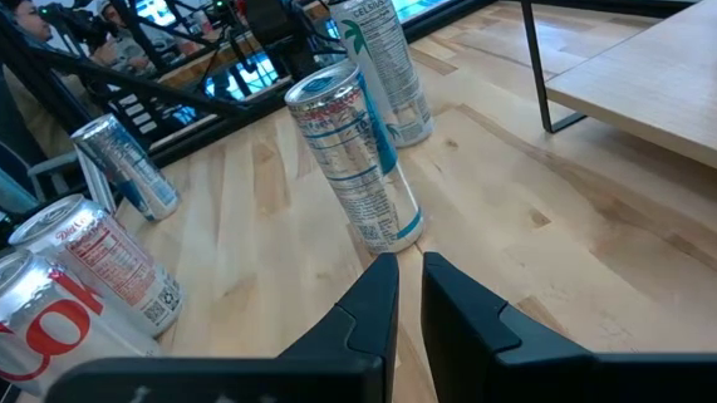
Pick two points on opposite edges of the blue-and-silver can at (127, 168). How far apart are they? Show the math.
True span ≈ 5.2 cm
Edge pixels: (113, 182), (145, 152)
Apparent span = √((145 - 113)² + (182 - 152)²) = 44 px
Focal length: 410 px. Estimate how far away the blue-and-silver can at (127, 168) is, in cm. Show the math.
Distance = focal length × true span / apparent span = 410 × 5.2 / 44 = 48.5 cm
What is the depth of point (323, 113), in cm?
24.6
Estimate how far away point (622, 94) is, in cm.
27.9
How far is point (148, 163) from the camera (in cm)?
50.9
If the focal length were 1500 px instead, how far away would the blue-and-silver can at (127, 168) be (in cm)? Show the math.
Distance = focal length × true span / apparent span = 1500 × 5.2 / 44 = 177.3 cm
